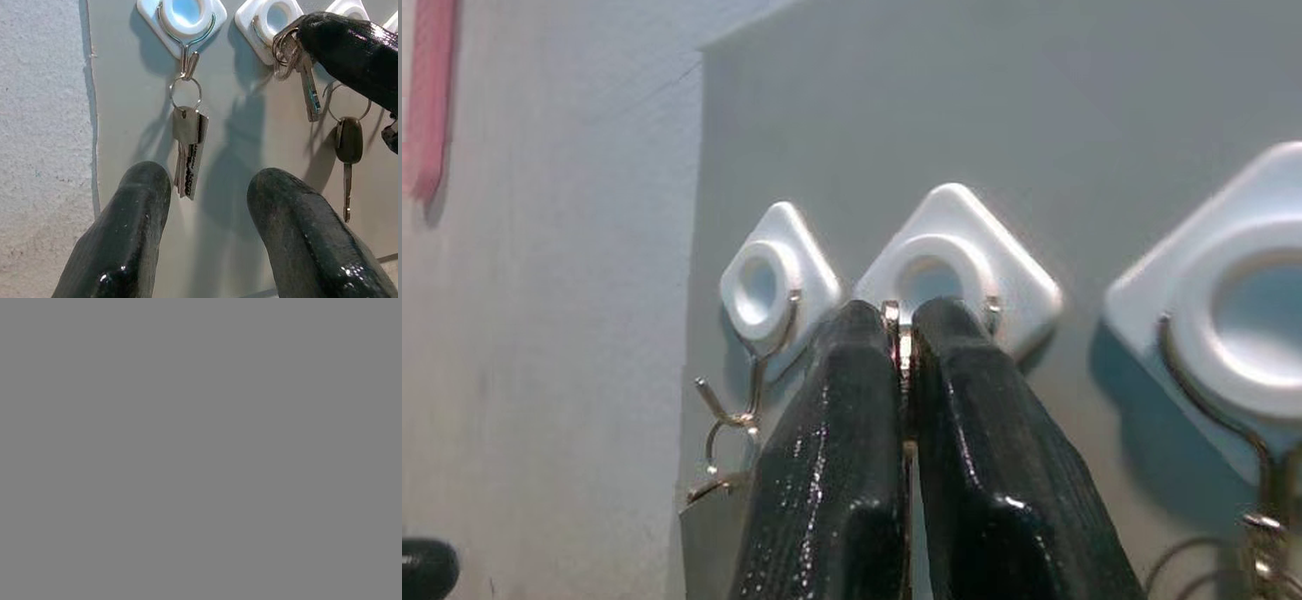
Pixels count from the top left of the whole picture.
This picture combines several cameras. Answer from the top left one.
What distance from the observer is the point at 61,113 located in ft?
0.515

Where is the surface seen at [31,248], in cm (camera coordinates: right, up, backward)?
(-9.5, -5.7, -16.5)

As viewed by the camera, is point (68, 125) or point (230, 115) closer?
point (68, 125)

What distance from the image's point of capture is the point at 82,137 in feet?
0.535

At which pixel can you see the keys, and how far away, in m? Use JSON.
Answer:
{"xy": [300, 66], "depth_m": 0.178}

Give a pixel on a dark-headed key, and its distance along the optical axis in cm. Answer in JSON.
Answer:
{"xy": [347, 149], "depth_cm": 20.7}

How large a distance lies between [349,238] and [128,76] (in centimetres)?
13.5

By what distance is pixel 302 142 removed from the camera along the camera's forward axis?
21.9cm

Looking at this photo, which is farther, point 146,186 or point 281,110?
point 281,110

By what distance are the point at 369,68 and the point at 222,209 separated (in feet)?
0.389

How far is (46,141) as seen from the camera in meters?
0.157

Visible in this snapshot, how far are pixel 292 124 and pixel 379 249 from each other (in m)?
0.172

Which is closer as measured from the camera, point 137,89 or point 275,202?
point 275,202

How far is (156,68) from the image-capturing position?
0.168m

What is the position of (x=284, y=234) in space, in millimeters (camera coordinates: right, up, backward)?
(21, -21, -75)

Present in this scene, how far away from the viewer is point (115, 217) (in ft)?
0.216

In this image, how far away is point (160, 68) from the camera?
0.553ft

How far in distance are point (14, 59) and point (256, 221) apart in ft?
0.451

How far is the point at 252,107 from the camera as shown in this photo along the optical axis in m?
0.196
